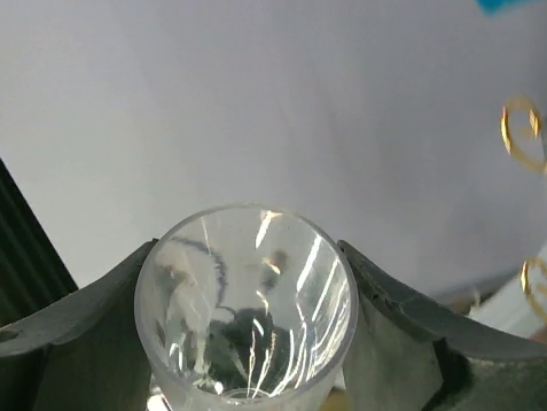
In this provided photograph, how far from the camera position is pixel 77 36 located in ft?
2.27

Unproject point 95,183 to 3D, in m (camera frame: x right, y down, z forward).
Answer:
(-0.319, -0.040, 0.787)

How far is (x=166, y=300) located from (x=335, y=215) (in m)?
0.72

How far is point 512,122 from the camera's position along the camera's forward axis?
0.79m

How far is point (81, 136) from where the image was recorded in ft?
2.47

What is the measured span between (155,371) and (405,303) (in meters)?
0.06

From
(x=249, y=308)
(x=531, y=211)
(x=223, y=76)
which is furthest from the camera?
(x=531, y=211)

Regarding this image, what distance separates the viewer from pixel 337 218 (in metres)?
0.84

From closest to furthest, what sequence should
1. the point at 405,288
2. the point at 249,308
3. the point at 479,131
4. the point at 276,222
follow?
1. the point at 405,288
2. the point at 276,222
3. the point at 249,308
4. the point at 479,131

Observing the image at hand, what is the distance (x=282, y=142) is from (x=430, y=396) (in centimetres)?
72.9

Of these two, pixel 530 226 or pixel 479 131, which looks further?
pixel 530 226

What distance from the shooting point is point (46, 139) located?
0.75 metres

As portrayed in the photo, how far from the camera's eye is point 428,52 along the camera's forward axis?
0.74 metres

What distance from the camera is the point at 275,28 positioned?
709mm

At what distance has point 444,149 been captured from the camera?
803mm

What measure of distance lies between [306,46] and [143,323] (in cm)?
68.4

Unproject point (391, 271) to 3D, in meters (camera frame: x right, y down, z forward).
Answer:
(0.232, 0.130, 0.896)

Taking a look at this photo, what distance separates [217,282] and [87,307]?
66mm

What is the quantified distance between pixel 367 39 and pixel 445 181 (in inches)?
11.58

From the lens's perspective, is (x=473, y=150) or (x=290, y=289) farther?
(x=473, y=150)

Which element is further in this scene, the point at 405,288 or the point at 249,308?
the point at 249,308

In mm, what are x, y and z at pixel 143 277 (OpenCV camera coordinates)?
(-32, 18, 110)

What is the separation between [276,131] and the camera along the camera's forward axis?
0.77 m
